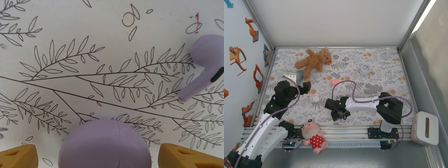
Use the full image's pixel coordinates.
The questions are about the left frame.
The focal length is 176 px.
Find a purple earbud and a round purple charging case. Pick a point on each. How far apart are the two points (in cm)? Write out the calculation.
Purple earbud: at (207, 65), depth ~ 7.6 cm
Round purple charging case: at (105, 157), depth ~ 7.0 cm
Gap in the image plane ~ 5.9 cm
Depth gap = 7.6 - 7.0 = 0.6 cm
Distance = sqrt(gap in the image plane**2 + depth gap**2) = sqrt(5.9**2 + 0.6**2) = 5.9 cm
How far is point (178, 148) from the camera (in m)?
0.084
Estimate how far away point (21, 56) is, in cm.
8.6
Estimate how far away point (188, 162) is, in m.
0.071
